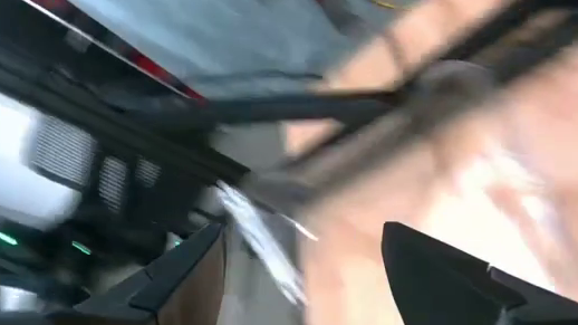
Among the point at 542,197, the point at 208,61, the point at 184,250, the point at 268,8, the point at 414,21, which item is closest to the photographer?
the point at 184,250

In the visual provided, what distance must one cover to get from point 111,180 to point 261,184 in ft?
0.967

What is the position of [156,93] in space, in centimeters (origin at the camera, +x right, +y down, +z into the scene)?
(-12.0, -6.2, 32.5)

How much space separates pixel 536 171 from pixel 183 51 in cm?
185.3

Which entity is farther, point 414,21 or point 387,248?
point 414,21

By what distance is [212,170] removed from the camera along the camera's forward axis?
380 mm

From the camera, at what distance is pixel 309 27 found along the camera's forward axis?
188.7 cm

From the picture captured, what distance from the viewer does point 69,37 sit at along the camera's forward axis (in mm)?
1901

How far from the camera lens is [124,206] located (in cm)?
53.2

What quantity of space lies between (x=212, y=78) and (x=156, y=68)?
1.087 ft

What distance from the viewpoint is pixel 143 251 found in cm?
52.6

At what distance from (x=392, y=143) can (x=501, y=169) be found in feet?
0.370

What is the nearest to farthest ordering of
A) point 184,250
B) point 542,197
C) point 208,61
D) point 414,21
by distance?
point 184,250
point 542,197
point 414,21
point 208,61

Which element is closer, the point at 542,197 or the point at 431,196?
the point at 542,197

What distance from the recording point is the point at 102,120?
0.307 m

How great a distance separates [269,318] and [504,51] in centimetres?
36.4

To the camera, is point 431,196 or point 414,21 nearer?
point 431,196

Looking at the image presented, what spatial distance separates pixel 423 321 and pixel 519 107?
0.969ft

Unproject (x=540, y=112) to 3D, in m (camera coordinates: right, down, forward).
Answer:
(0.203, -0.040, 0.301)

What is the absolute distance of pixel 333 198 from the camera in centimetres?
42.8

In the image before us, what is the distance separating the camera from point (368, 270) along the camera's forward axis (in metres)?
0.352

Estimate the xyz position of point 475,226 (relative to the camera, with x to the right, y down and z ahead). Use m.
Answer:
(0.152, 0.052, 0.299)

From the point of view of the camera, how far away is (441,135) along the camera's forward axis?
35.9 cm
